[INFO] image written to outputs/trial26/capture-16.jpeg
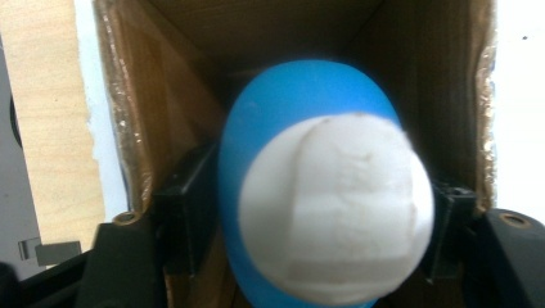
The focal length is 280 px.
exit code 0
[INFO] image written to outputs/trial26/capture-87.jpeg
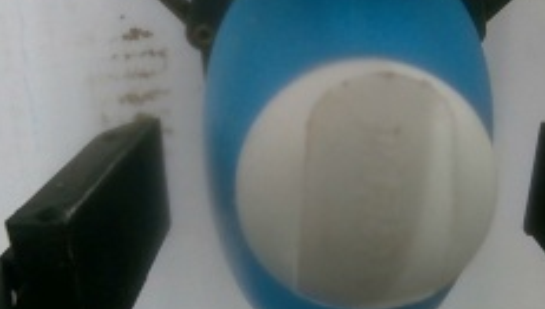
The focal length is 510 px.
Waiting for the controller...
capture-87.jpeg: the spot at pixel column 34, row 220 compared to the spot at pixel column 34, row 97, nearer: The spot at pixel column 34, row 220.
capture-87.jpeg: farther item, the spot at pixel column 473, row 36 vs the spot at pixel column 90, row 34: The spot at pixel column 90, row 34.
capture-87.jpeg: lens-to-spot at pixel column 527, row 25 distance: 27 cm.
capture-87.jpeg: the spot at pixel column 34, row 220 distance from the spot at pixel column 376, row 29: 6 cm.
